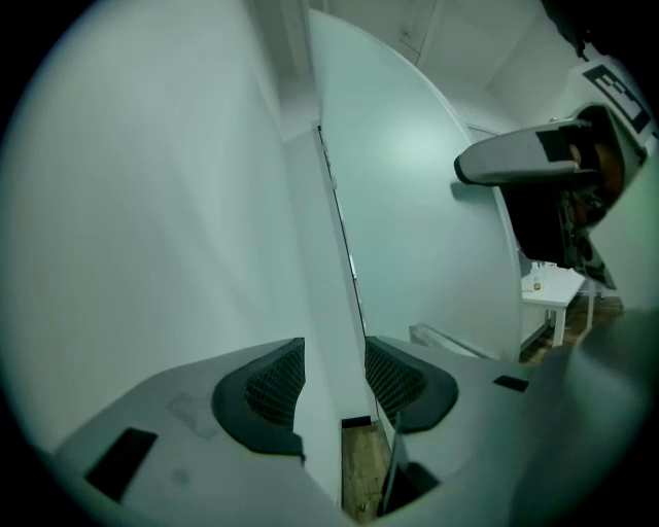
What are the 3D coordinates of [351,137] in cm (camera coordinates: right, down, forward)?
(13.6, -95.1, 100.6)

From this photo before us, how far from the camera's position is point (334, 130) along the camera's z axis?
102.1cm

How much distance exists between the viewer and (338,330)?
0.906m

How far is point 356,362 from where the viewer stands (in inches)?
34.92

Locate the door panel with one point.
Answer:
[412,205]

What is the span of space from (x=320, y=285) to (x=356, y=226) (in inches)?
17.19

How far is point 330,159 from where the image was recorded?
1.021m

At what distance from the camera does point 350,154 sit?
3.318ft

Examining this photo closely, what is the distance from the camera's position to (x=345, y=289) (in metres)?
0.928

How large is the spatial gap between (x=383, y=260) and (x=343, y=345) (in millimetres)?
586

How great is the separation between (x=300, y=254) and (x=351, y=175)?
65.5 cm

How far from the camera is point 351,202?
99.8 centimetres

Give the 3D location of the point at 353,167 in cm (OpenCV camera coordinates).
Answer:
(14.2, -67.3, 100.9)

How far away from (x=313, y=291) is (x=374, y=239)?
506mm

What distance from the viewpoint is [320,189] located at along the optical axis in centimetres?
98.3
